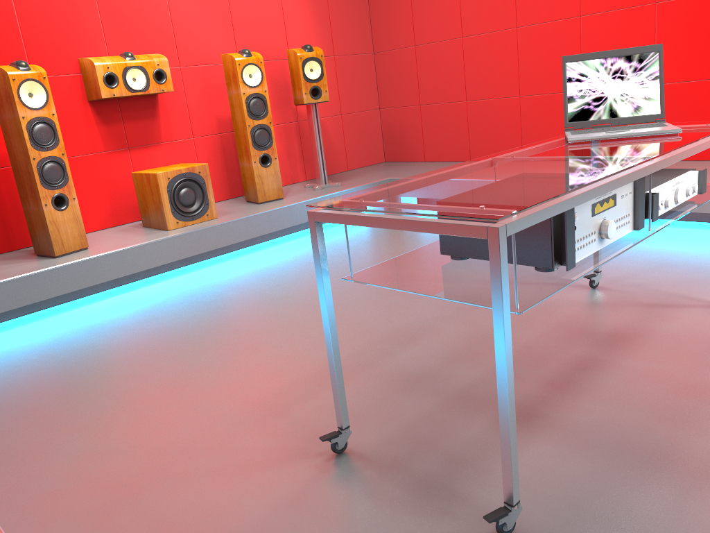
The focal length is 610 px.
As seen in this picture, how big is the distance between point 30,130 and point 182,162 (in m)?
1.31

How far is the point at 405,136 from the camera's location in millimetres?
5668

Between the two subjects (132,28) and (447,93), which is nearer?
(132,28)

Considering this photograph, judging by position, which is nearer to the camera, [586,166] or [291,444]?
[586,166]

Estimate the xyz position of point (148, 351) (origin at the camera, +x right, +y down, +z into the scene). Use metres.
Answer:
(-0.87, 0.36, 2.58)

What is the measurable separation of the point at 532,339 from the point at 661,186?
72 centimetres

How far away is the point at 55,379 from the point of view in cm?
241

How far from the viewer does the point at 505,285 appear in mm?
1164

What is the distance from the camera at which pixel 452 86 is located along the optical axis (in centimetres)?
516

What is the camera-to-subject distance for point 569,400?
181cm

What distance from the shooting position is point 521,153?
1.96 meters

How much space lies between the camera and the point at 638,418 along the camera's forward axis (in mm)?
1680

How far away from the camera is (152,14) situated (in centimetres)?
419

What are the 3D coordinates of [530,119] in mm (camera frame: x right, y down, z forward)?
(1348, -1134, 4734)

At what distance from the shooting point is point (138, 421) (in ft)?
6.56

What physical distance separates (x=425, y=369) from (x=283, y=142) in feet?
11.1

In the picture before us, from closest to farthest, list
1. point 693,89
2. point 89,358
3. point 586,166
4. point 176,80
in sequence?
point 586,166 < point 89,358 < point 693,89 < point 176,80

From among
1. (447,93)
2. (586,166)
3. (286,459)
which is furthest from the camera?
(447,93)

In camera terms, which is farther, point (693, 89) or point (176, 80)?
point (176, 80)

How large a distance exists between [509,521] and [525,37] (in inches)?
161

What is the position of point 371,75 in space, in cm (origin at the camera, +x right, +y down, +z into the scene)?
(16, -176, 569)

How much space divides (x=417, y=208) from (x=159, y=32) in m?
3.61

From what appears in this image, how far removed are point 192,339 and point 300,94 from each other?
251 centimetres
